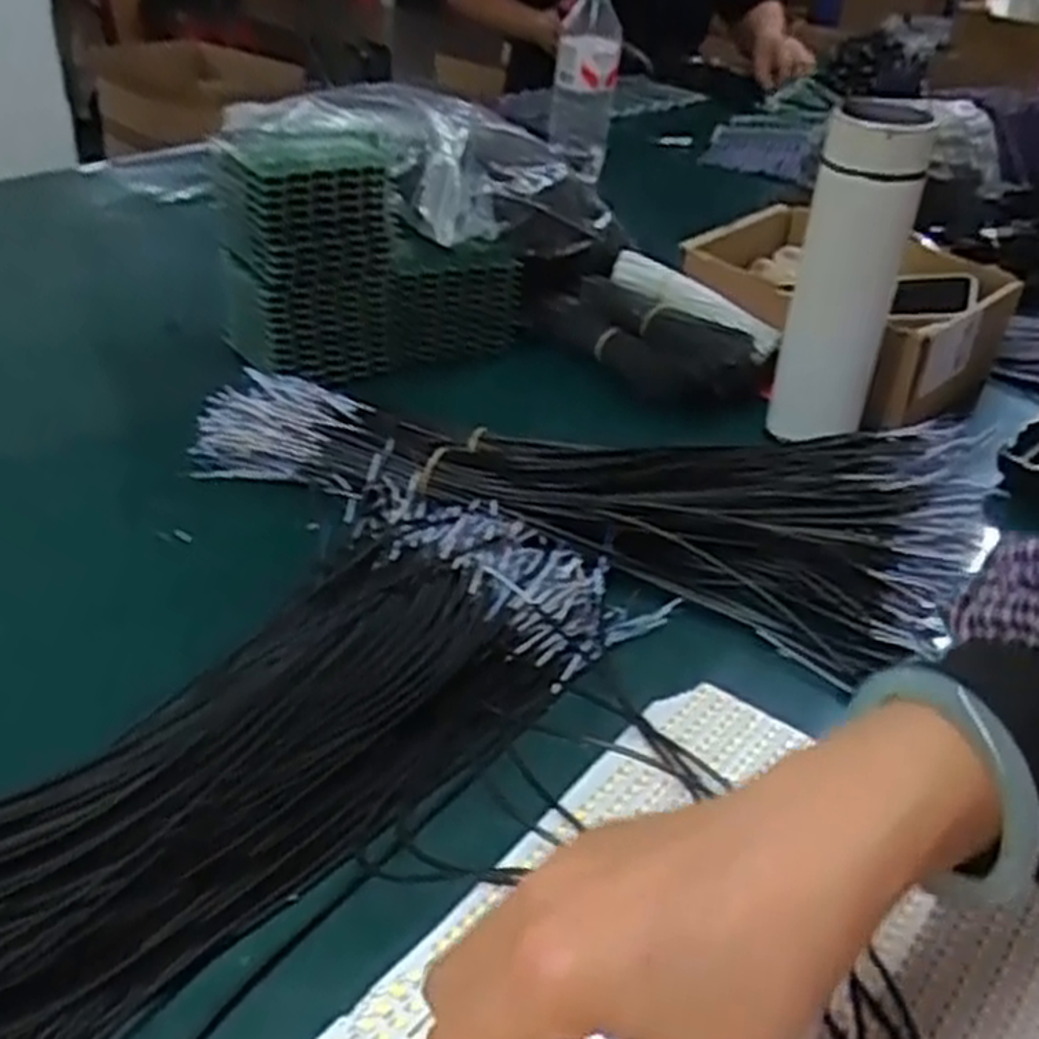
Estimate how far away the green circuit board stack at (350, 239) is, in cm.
78.6
